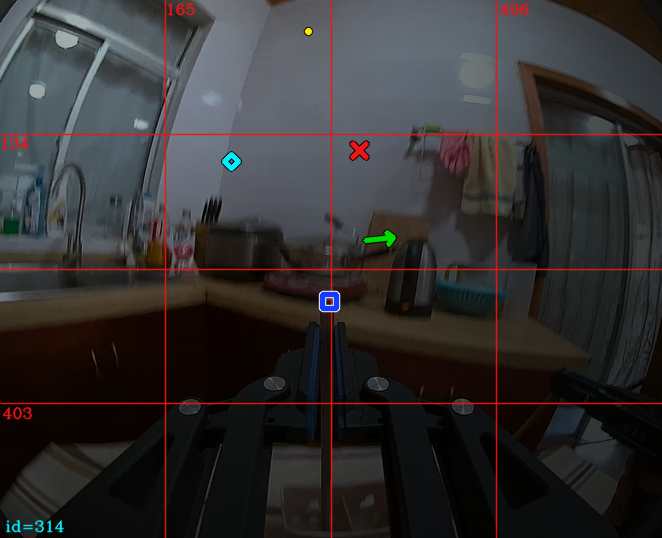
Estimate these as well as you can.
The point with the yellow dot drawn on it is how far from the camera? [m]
Close to 1.29 metres.
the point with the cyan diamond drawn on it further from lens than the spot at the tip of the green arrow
yes
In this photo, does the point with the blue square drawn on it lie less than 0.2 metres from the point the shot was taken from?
yes
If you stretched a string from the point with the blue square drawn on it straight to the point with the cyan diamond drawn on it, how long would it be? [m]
It's about 1.64 metres.
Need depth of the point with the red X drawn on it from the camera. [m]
Maybe 1.21 metres.
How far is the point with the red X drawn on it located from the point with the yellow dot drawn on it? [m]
Around 1.06 metres.
